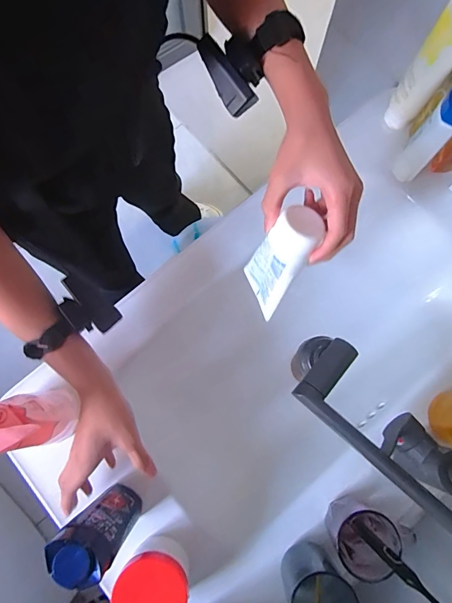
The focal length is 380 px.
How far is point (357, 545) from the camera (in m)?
0.413
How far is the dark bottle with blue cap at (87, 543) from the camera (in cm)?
39.7
